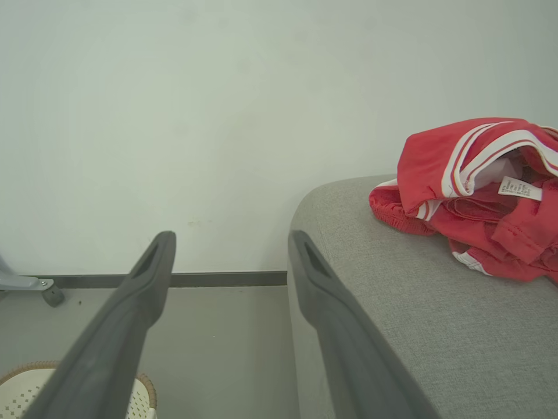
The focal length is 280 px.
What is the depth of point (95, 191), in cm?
68.4
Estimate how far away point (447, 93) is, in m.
0.50
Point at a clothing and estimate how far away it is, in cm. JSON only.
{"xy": [504, 204], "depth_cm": 25.9}
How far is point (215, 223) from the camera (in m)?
0.70
